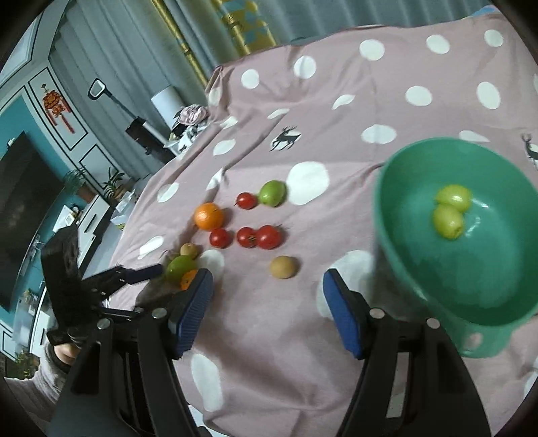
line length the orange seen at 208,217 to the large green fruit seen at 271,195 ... 4.0 inches
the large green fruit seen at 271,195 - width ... 1.4 inches
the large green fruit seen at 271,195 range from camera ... 11.6 inches
